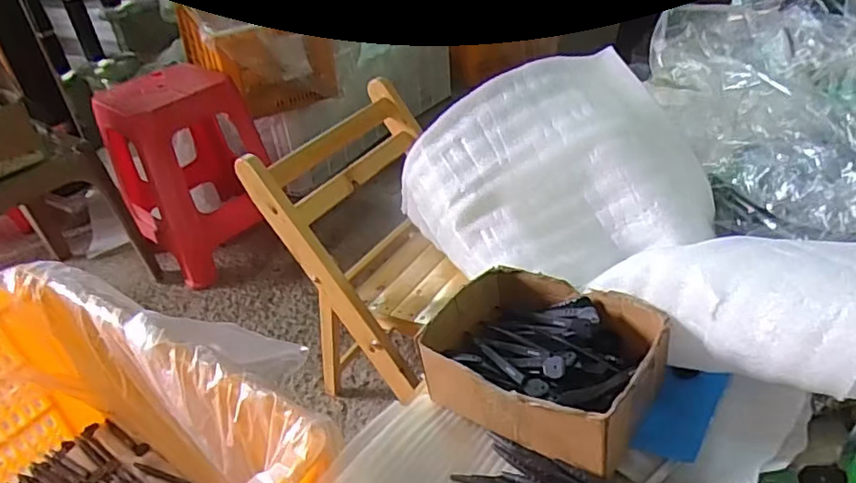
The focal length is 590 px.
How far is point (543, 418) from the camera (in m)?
0.433
